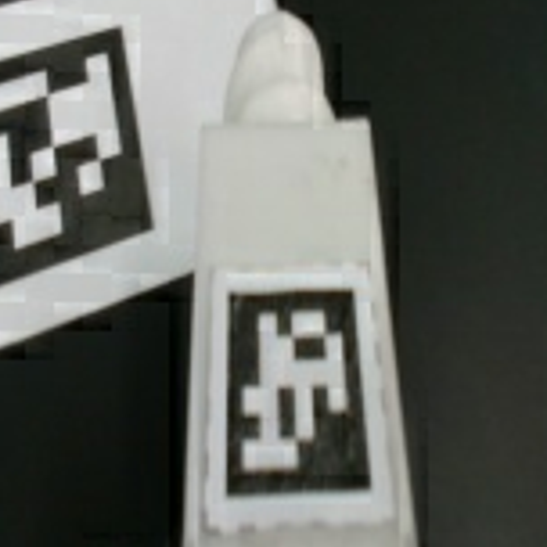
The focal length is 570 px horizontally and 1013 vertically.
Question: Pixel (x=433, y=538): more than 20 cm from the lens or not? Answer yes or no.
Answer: No.

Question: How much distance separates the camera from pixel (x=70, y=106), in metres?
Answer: Around 0.168 m.

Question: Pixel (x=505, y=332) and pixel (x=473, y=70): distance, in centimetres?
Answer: Around 5.8 cm.

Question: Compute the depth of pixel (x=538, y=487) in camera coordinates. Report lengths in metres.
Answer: Around 0.142 m.

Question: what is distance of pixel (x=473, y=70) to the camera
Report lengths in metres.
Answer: Around 0.190 m.

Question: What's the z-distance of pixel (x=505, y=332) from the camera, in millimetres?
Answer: Around 156 mm.

